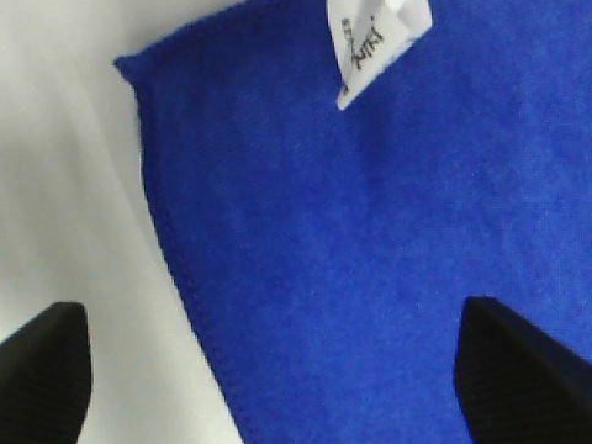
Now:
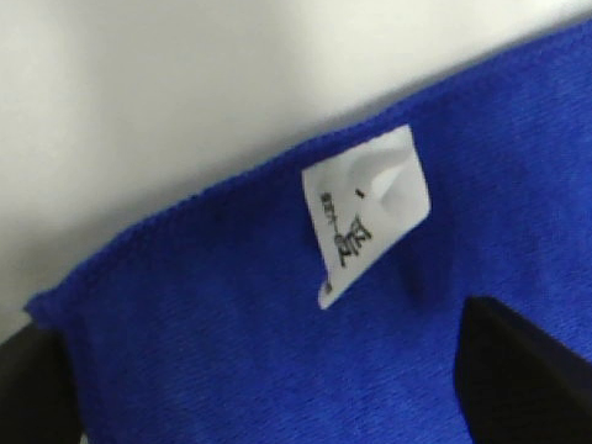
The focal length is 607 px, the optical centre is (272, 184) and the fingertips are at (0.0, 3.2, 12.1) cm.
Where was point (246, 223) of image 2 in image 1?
[278, 37]
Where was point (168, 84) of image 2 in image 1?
out of view
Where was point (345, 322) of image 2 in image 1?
[357, 134]
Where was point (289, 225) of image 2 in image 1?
[312, 44]
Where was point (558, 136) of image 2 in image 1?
out of view
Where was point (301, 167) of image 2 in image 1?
out of view
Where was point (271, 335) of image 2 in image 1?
[296, 140]
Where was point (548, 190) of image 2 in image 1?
[532, 28]
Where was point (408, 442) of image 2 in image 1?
[406, 244]
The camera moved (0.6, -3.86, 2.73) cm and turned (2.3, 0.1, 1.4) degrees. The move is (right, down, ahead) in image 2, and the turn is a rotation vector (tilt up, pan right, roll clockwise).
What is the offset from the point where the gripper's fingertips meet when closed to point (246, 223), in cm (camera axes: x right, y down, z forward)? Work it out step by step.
Same point in image 1: (278, 37)
Lens distortion: small
Corrected for the turn = (278, 37) rotated by (-2.3, -0.1, -1.4) degrees = (274, 62)
Parallax in y = 62 - 223 = -161 px
Pixels from centre = 62 - 184 = -122 px
Depth = (focal length * move down - pixels from centre * move ahead) / parallax = (607 * (-3.86) - (-122) * 2.73) / (-161) = (-2343.02 - (-333.06)) / (-161) = -2009.96 / (-161) = 12.5 cm
Right of the camera = (x - centre x) * depth / focal length = (246 - 272) * 12.5 / 607 = -0.5 cm
Down from the camera = (y - centre y) * depth / focal length = (223 - 184) * 12.5 / 607 = 0.8 cm
From the fingertips = (right, down, depth) - fingertips = (-0.5, 0.8, 12.5) - (0.0, 3.2, 12.1) = (-0.5, -2.4, 0.4) cm
Between the fingers? no
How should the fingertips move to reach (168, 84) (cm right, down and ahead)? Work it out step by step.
Same point in image 1: out of view, so can't triangulate
Estimated depth ≈ 11.9 cm
Right of the camera = (x - centre x) * depth / focal length = (168 - 272) * 11.9 / 607 = -2.0 cm
Down from the camera = (y - centre y) * depth / focal length = (84 - 184) * 11.9 / 607 = -2.0 cm
From the fingertips = (right, down, depth) - fingertips = (-2.0, -2.0, 11.9) - (0.0, 3.2, 12.1) = (-2.0, -5.2, -0.2) cm
Between the fingers? no
